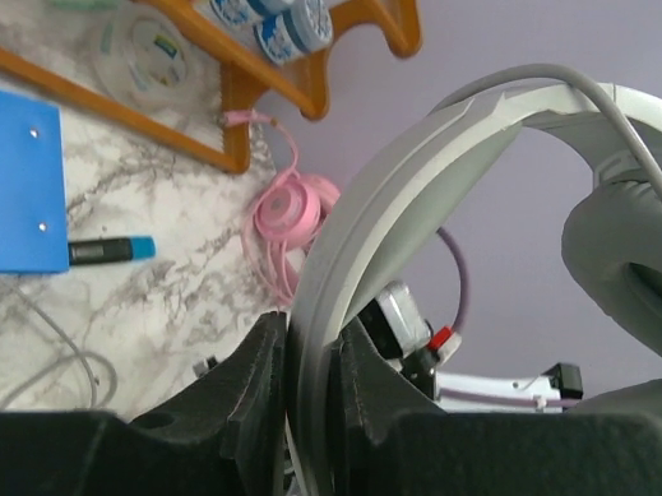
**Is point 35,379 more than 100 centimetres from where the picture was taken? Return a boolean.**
false

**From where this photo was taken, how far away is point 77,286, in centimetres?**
48.9 centimetres

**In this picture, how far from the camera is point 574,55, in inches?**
25.8 inches

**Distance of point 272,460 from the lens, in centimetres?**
9.4 centimetres

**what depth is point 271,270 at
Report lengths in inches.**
30.0 inches

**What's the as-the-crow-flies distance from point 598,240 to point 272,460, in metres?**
0.154 metres

